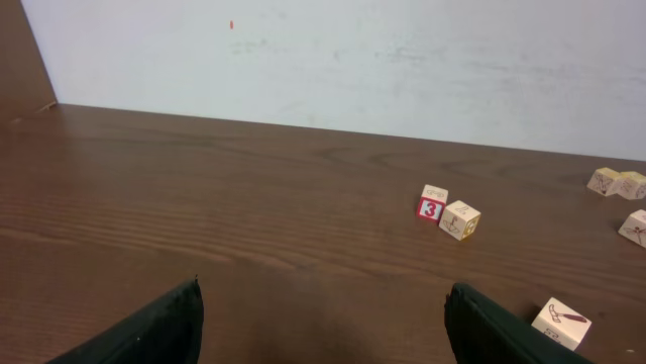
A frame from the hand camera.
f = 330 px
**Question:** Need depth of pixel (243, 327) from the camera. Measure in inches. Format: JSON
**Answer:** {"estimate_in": 10.5}

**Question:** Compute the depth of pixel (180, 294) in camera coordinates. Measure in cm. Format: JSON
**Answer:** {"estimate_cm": 8.3}

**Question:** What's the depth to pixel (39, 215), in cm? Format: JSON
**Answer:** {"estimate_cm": 36.1}

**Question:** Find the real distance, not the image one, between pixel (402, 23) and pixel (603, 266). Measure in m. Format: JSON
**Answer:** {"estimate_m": 0.416}

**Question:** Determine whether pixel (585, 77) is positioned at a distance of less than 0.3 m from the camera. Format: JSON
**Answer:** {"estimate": false}

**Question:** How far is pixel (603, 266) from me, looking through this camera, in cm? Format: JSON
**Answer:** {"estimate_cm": 35.4}

